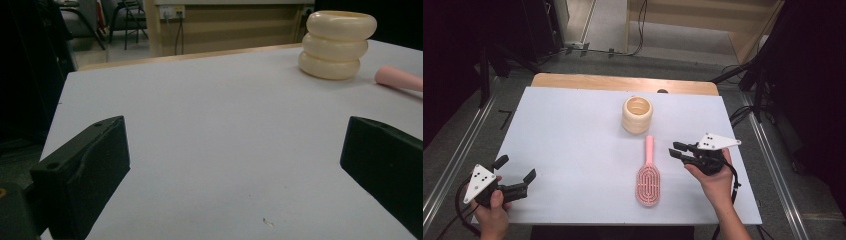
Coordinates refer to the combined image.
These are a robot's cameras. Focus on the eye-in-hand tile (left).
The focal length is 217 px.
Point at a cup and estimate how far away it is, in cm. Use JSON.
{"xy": [338, 45], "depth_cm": 34.0}
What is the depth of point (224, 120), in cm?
26.1
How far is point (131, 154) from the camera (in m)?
0.206
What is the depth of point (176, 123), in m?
0.253
